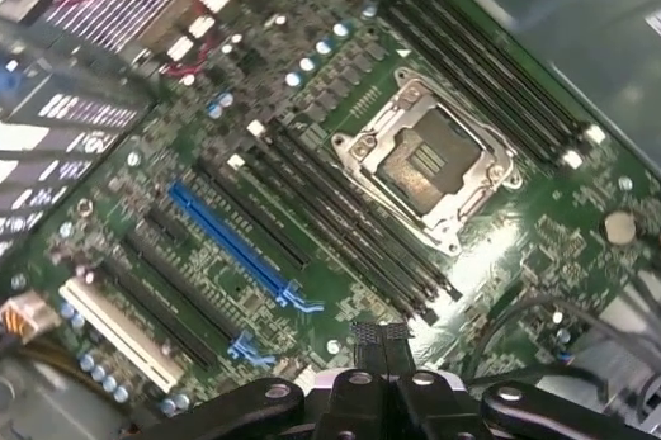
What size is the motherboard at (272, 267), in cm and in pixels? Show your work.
Actual size ≈ 31.9 cm
Edge pixels: (136, 404), (506, 34)
Size in pixels = √((506 − 136)² + (404 − 34)²) = 523 px
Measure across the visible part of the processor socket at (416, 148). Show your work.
Actual size ≈ 8.5 cm
Edge pixels: (377, 113), (481, 206)
Size in pixels = √((481 − 377)² + (206 − 113)²) = 140 px
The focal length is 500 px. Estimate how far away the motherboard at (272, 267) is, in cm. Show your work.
Distance = focal length × actual size / size in pixels = 500 × 31.9 / 523 = 30.5 cm
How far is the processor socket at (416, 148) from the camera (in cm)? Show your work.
Distance = focal length × actual size / size in pixels = 500 × 8.5 / 140 = 30.4 cm
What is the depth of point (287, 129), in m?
0.299
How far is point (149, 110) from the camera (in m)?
0.303
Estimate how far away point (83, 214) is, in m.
0.300
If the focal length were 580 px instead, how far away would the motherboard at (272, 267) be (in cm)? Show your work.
Distance = focal length × actual size / size in pixels = 580 × 31.9 / 523 = 35.4 cm
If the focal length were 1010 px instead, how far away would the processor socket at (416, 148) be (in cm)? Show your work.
Distance = focal length × actual size / size in pixels = 1010 × 8.5 / 140 = 61.3 cm
